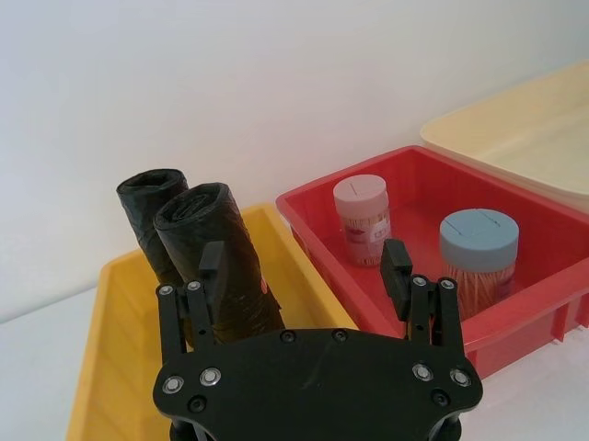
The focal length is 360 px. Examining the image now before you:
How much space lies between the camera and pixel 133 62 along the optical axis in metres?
0.355

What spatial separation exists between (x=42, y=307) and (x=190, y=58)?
34.7 centimetres

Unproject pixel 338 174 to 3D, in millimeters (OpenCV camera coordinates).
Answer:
(53, -57, 434)

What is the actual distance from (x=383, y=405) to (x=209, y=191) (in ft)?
0.528

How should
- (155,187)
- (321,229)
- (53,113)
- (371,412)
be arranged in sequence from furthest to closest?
(321,229) > (53,113) > (155,187) > (371,412)

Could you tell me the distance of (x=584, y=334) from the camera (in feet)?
0.915

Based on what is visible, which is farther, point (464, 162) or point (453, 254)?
point (464, 162)

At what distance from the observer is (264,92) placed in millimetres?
420

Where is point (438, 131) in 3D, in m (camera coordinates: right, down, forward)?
(0.193, -0.120, 0.480)

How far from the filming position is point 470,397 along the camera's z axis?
100mm

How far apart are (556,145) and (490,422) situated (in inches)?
16.66

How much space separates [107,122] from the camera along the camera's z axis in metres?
0.368

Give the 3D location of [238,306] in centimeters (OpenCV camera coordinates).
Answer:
(-3.5, 5.4, 23.0)

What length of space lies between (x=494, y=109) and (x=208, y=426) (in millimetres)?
556

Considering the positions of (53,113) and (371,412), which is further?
(53,113)

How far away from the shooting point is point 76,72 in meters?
0.340

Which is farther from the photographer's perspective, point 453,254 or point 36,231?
point 36,231

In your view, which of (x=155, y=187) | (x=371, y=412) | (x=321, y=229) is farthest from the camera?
(x=321, y=229)

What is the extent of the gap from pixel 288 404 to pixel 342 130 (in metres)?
0.427

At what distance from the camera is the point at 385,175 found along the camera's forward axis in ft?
1.452

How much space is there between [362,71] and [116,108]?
29.0cm

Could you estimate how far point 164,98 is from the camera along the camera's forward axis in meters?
0.379

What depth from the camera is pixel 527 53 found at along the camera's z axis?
0.523m
